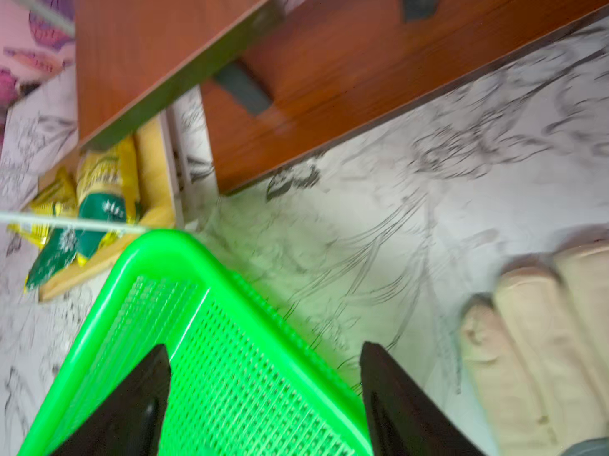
1. If I wanted my jaws lined up with the beige glove located at (569, 356), how far would I slide sideways (mm)?
right 177 millimetres
2. What's the left-right, up-down, front-back correction to get the jaws on the green basket located at (257, 396) (mm)?
left 9 millimetres, down 181 millimetres, forward 97 millimetres
3. The beige glove located at (569, 356): how far in front of the fingers, along the direction the hand points (mm)?
49 millimetres
